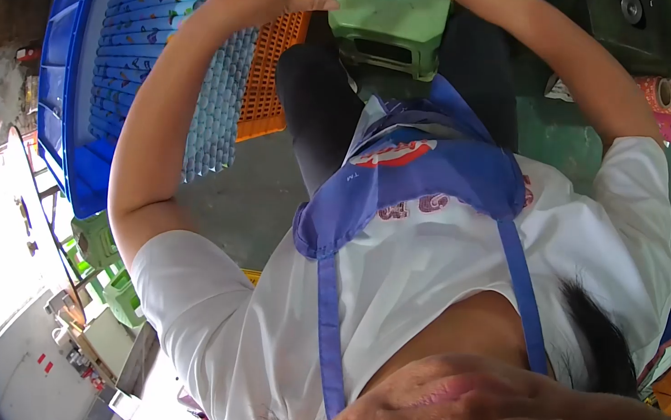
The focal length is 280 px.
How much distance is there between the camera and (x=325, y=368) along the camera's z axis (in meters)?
0.165

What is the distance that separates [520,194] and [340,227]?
15.8cm

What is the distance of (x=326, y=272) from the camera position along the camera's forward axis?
213 mm

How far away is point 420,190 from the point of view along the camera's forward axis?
7.76 inches

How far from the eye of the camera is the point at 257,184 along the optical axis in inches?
51.49

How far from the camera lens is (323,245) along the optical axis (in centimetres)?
23.2

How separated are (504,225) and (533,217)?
0.081ft

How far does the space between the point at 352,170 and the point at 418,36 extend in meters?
0.450

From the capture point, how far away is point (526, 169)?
8.82 inches

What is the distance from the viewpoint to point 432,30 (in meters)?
0.500

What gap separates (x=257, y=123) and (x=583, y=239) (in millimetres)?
977

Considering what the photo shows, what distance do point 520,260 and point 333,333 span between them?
0.143 metres

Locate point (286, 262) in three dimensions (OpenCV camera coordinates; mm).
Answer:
(-41, 44, 229)

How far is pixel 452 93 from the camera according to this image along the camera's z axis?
484 millimetres

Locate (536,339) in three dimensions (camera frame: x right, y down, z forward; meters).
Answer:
(0.127, 0.088, 0.133)

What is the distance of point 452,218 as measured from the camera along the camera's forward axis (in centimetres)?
22.5

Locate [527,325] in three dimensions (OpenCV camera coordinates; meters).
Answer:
(0.121, 0.079, 0.139)
